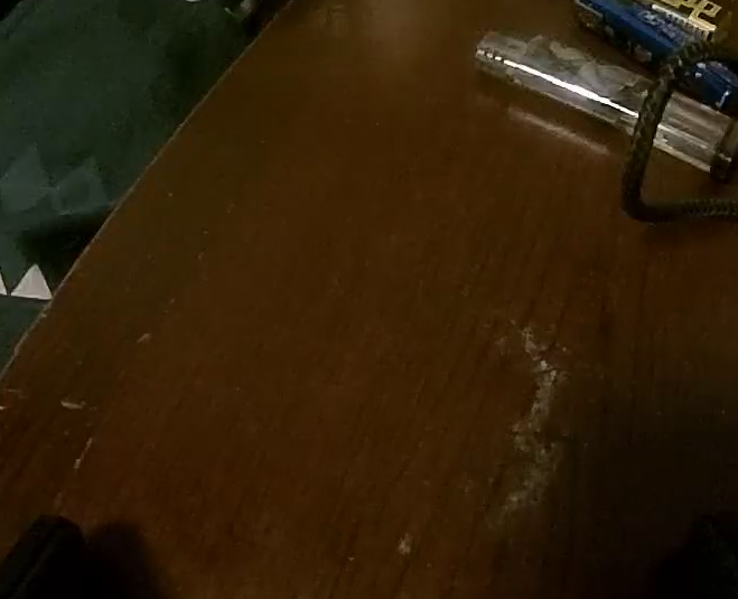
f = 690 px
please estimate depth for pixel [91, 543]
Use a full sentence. The estimated depth of pixel [91, 543] from the camera is 4.3 inches.
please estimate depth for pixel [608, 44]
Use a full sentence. The estimated depth of pixel [608, 44] from the camera is 8.2 inches.
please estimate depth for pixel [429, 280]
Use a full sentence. The estimated depth of pixel [429, 280] from the camera is 5.7 inches.
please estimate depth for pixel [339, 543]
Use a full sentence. The estimated depth of pixel [339, 543] from the camera is 4.3 inches.
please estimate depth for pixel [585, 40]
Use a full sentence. The estimated depth of pixel [585, 40] from the camera is 8.2 inches.
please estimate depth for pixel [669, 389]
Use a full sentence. The estimated depth of pixel [669, 389] from the camera is 5.0 inches.
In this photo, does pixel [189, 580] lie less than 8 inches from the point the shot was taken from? yes
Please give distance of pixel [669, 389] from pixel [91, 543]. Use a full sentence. From pixel [669, 389] to pixel [91, 543] it is 4.5 inches.
